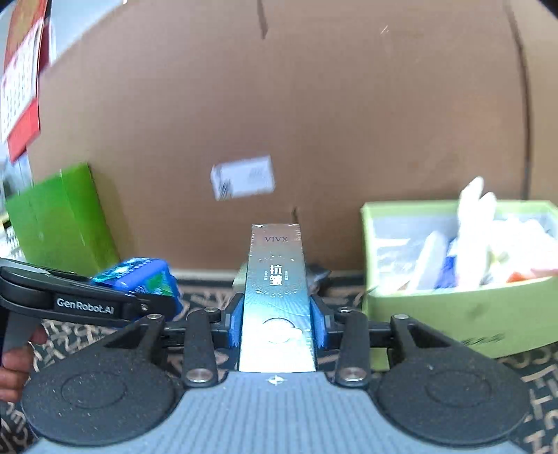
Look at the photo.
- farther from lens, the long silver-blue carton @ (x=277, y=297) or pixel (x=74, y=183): Pixel (x=74, y=183)
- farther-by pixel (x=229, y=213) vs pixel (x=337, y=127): 7.8 cm
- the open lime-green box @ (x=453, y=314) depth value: 14.3 cm
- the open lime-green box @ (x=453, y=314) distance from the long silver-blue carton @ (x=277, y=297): 12.6 cm
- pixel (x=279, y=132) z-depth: 28.4 cm
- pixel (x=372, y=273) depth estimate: 17.3 cm
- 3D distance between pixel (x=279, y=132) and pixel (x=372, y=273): 19.4 cm
